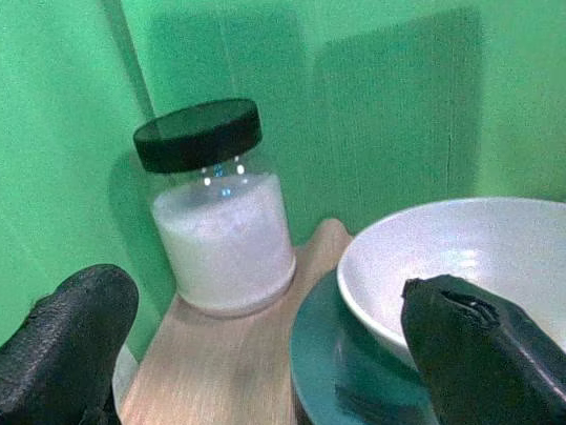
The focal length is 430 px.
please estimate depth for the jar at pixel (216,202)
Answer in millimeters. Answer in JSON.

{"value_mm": 298}

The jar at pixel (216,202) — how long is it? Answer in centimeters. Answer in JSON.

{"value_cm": 17.0}

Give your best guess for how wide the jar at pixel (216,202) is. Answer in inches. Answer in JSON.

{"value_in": 3.9}

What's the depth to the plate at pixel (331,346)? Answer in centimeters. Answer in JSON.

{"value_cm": 25.6}

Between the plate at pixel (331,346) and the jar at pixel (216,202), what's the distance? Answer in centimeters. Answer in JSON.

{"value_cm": 12.3}

